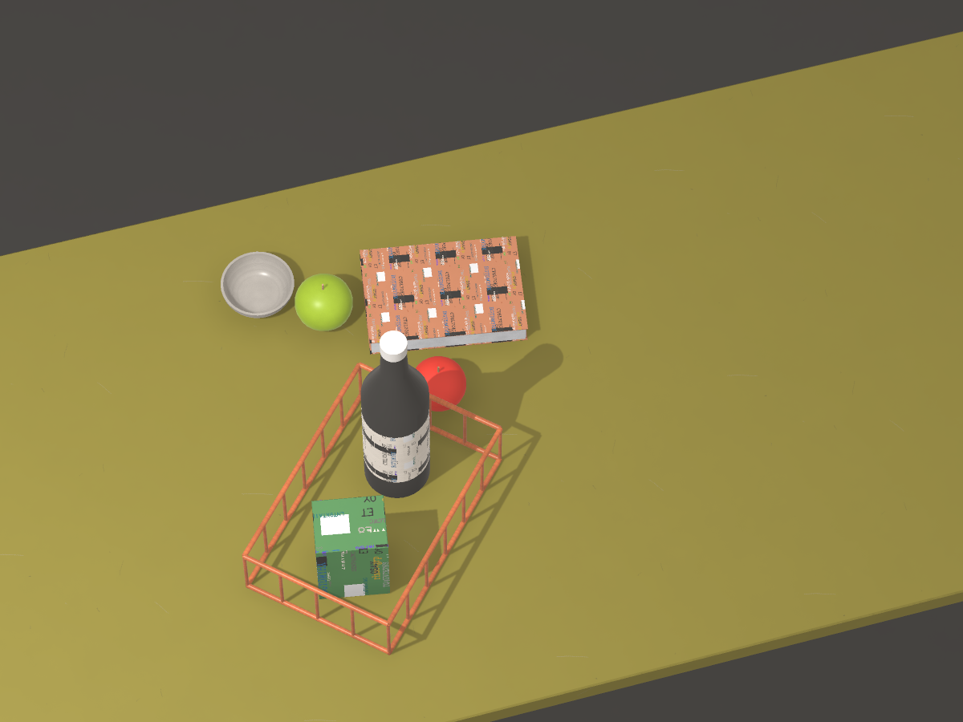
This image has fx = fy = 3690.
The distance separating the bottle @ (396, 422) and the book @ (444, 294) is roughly 1 foot.
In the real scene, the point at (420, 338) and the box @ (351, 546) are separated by 1 foot, point to point.
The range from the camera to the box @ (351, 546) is 13 feet.
